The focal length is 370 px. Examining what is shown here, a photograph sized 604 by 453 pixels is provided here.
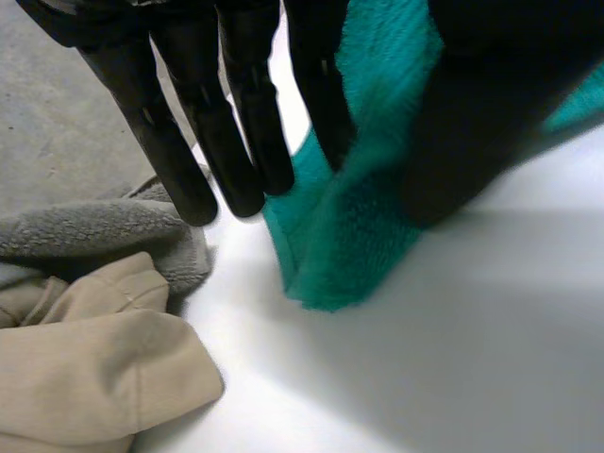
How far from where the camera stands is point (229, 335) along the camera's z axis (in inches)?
6.94

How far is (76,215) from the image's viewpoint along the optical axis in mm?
193

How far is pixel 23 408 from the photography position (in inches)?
5.12

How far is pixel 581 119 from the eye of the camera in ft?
0.357

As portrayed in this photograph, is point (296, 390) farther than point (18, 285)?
No

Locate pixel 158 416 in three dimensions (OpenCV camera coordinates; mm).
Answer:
(-57, 73, 144)

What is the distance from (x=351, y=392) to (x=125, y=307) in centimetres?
12.2

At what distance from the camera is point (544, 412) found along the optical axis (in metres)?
0.077

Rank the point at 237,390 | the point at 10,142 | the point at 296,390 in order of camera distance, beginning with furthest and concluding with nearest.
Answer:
the point at 10,142, the point at 237,390, the point at 296,390

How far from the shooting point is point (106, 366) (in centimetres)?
14.3

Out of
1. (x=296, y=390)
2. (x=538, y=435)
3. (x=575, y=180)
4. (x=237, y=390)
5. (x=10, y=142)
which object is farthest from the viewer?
(x=10, y=142)

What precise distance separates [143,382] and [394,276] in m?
0.107

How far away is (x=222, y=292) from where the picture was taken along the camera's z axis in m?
0.206

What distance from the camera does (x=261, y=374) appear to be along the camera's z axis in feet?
0.476

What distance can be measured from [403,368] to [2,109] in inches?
20.65

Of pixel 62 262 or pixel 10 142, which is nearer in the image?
pixel 62 262

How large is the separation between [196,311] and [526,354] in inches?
6.75

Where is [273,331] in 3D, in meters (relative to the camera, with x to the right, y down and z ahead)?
(-0.012, 0.043, 0.155)

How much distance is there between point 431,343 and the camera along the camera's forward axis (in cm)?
10.3

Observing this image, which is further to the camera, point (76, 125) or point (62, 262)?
point (76, 125)

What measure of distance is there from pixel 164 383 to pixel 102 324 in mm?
36

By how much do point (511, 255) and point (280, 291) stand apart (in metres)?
0.097

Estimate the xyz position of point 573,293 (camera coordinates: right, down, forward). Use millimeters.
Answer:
(63, 15, 85)
